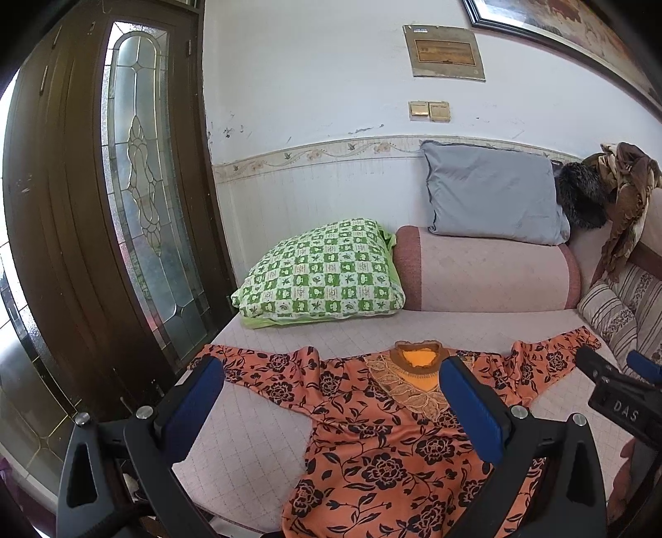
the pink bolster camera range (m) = 0.784
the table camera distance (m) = not in this picture
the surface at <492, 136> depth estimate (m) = 0.794
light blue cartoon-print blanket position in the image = light blue cartoon-print blanket not found
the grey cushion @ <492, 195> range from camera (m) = 0.800
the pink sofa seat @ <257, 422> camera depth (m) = 0.477
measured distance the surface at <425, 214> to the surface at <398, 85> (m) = 0.608
